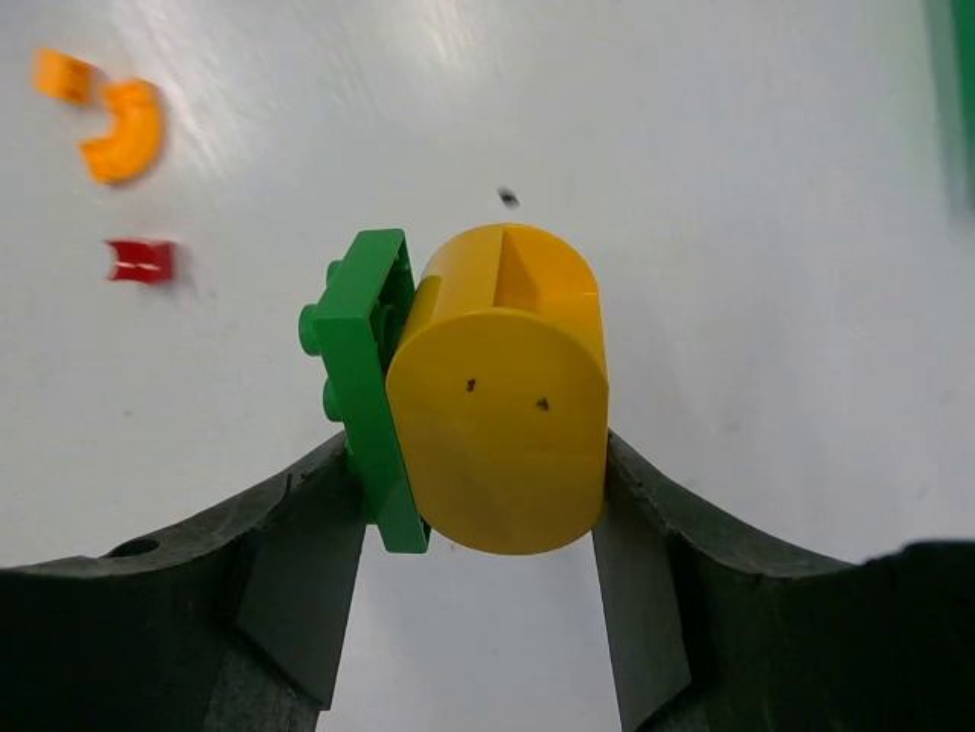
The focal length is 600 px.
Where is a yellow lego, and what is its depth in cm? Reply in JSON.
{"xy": [495, 380], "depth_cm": 10.1}
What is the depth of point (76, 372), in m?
0.260
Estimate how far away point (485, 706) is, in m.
0.328
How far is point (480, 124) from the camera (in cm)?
24.8
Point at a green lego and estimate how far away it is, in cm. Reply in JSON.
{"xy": [354, 327], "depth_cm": 9.8}
